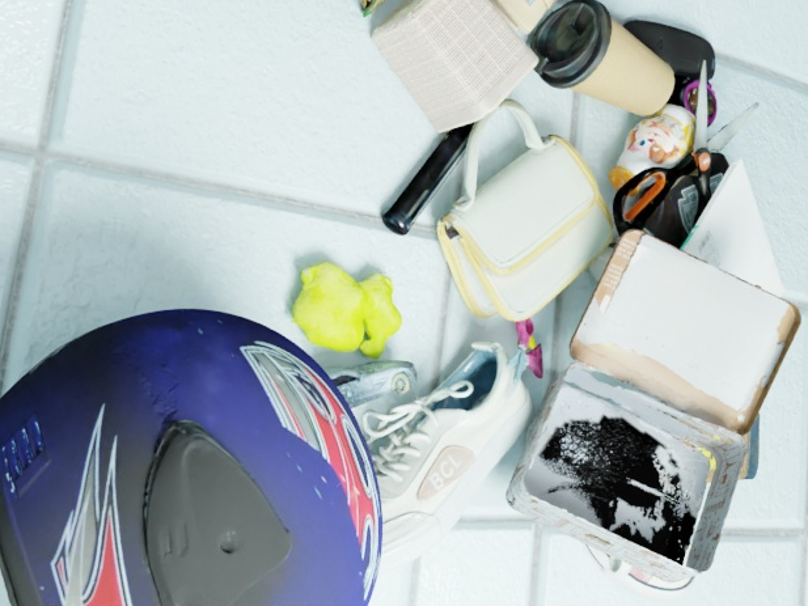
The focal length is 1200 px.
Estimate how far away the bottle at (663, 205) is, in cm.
121.8
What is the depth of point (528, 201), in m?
1.067
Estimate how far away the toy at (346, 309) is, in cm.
101.1
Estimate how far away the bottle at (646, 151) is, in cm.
120.7
